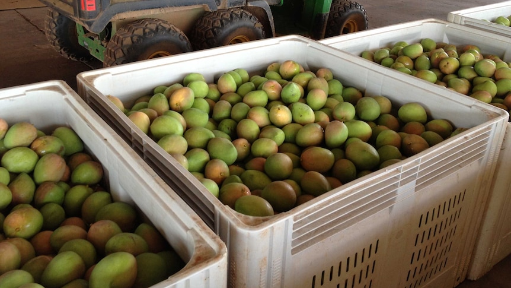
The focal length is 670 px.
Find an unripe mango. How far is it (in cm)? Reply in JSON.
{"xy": [49, 168], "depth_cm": 209.5}
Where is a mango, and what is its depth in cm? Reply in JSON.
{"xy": [119, 215], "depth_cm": 190.8}
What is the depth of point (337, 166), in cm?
223.2
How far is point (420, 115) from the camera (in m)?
2.505
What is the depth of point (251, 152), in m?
2.380
